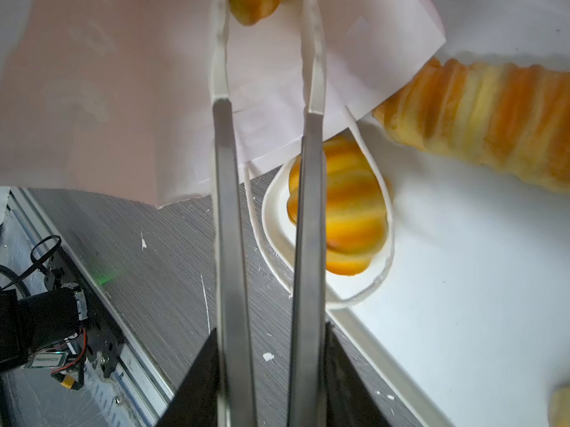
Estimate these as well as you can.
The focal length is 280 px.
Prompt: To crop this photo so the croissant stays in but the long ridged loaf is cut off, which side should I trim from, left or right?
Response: right

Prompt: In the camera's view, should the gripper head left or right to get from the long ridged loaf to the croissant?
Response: left

